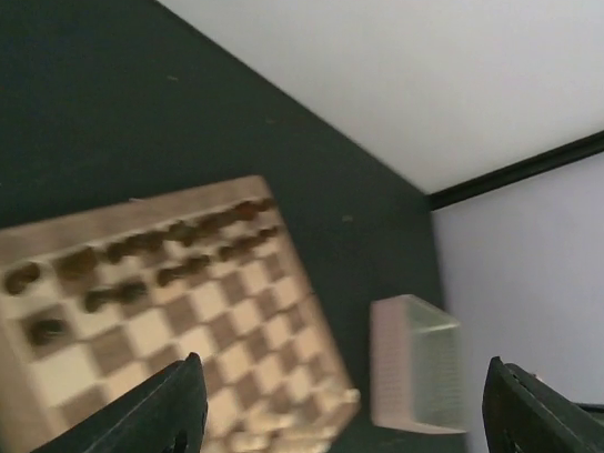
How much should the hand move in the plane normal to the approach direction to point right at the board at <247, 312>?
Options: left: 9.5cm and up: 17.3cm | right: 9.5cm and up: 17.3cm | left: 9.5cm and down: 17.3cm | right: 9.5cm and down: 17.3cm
left: 9.5cm and down: 17.3cm
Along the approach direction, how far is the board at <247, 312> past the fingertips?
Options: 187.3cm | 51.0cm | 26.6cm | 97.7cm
26.6cm
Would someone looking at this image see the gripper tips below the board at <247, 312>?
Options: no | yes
yes
